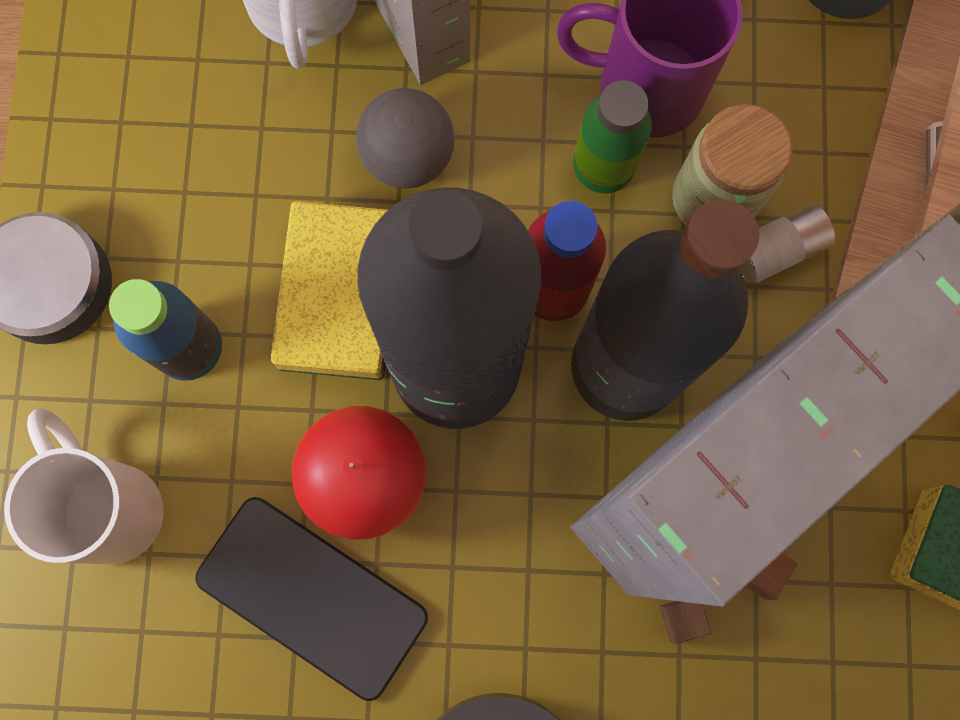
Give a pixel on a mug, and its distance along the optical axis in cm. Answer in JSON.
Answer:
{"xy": [79, 502], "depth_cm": 74.3}

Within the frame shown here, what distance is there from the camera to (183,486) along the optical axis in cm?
74.9

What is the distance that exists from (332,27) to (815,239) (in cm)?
36.7

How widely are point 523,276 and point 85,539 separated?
15.23 inches

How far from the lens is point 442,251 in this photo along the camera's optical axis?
458 millimetres

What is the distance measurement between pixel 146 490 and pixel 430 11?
353 mm

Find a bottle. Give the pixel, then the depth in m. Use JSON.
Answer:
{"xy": [612, 137], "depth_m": 0.707}

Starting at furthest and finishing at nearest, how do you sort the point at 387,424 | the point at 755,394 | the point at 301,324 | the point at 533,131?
the point at 533,131 > the point at 301,324 > the point at 387,424 > the point at 755,394

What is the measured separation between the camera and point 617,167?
73.9 centimetres

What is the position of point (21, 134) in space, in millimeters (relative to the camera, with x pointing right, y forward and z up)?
(-324, 795, 159)

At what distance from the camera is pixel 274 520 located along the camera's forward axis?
2.418ft

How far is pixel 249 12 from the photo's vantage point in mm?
794

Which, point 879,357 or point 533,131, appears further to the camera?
point 533,131

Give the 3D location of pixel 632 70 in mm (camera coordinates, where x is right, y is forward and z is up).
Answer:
(97, 719, 185)

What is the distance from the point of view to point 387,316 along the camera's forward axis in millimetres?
520

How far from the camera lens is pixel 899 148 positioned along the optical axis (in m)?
0.786

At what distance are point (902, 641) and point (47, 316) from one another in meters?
0.597

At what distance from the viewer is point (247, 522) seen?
0.737 m
